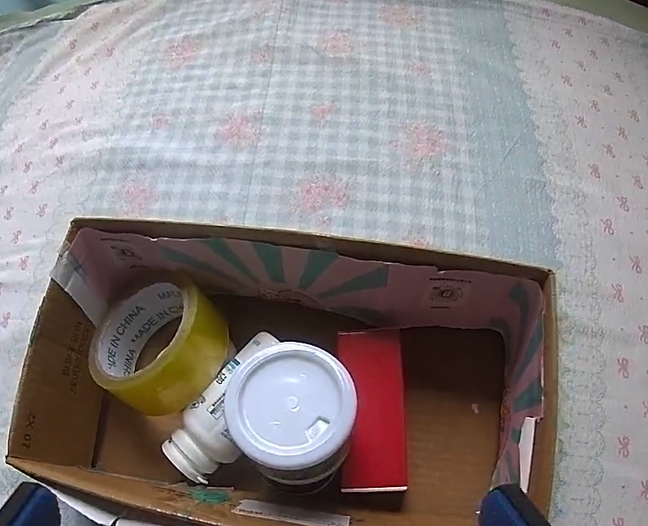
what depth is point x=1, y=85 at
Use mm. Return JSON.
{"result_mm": 564}

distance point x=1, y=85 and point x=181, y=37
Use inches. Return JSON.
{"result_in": 10.9}

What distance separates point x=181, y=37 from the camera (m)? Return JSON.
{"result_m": 0.543}

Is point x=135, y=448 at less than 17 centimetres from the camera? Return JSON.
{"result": false}

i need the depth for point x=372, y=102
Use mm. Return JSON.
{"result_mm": 464}

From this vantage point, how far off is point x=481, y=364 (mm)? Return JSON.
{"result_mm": 342}

